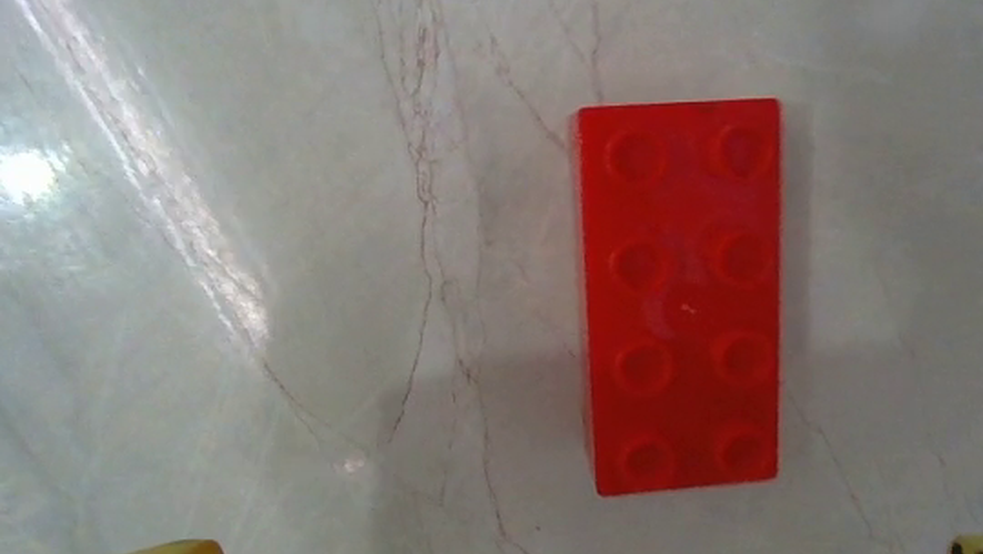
The flat red brick near <681, 292> measures 31 mm across.
The actual length of the flat red brick near <681, 292> is close to 62 mm.
The photo places the flat red brick near <681, 292> at a depth of 113 mm.
